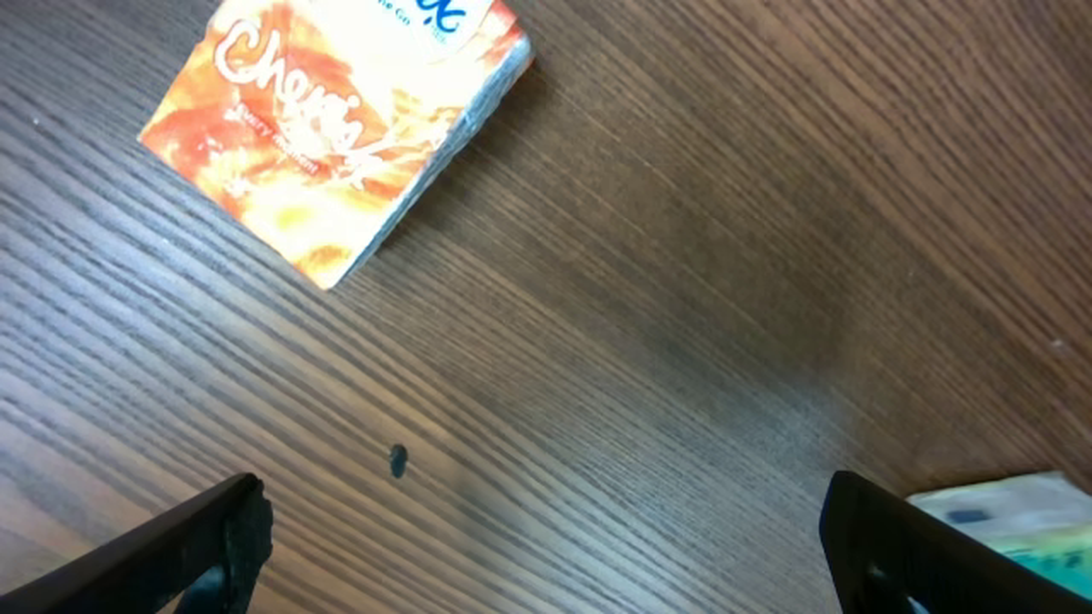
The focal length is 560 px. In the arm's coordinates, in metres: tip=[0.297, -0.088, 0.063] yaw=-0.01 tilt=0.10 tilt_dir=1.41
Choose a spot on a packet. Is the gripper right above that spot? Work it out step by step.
Packet: pixel (335, 92)
Where the gripper would land: (540, 333)
Offset right in the picture ~ -0.044 m
Offset up in the picture ~ 0.066 m
Picture right, in the arm's axes = (cos(yaw), sin(yaw)) = (cos(-0.01), sin(-0.01)) = (1.000, -0.010)
Picture up, in the arm's axes = (-sin(yaw), cos(yaw)) = (0.010, 1.000)
Move = offset right * picture right + offset up * picture up = -0.044 * (1.000, -0.010) + 0.066 * (0.010, 1.000) = (-0.043, 0.066) m
Goal = tip + move = (0.297, -0.088) + (-0.043, 0.066) = (0.254, -0.022) m
Length of the move = sqrt((-0.043)**2 + 0.066**2) = 0.079 m
Lined up (within 0.02 m)? 0.079 >= 0.02, so no
